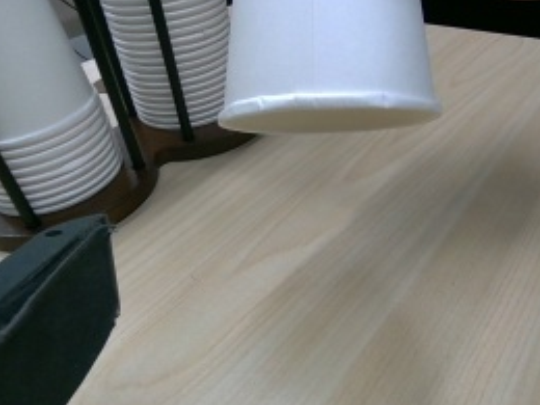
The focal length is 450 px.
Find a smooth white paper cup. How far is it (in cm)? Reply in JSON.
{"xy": [329, 71], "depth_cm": 12.9}
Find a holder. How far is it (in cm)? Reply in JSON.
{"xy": [154, 148], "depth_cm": 28.1}
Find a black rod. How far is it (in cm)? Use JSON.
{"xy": [163, 46], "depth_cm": 24.7}
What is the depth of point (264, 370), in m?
0.17
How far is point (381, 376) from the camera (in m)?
0.16
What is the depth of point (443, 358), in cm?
16.6
